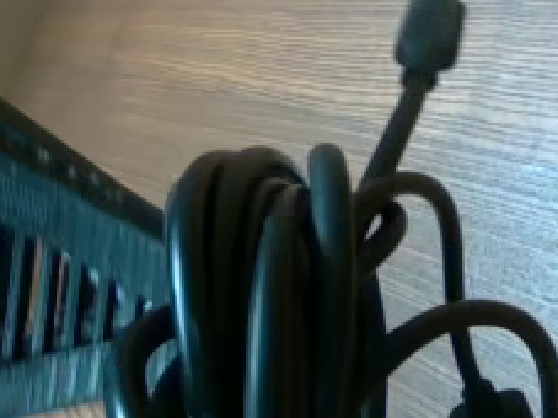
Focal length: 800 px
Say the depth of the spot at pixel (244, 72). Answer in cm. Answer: about 45.8 cm
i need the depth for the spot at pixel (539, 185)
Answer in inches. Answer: about 10.6 in
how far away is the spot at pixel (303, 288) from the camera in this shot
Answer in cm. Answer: about 7.8 cm
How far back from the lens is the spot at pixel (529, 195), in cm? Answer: about 27.1 cm
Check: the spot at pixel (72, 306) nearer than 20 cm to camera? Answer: yes
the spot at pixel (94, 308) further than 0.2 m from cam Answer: no
